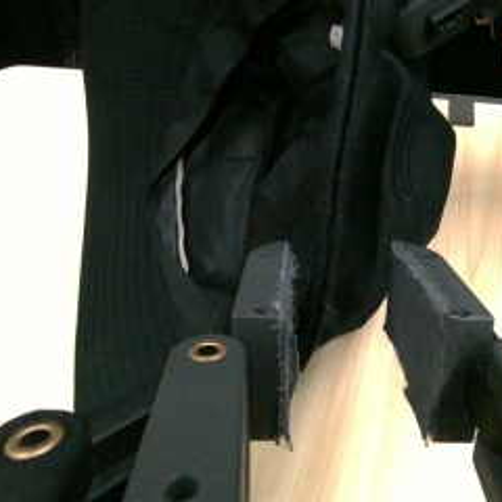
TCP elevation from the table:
13.5cm
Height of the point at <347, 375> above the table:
0.0cm
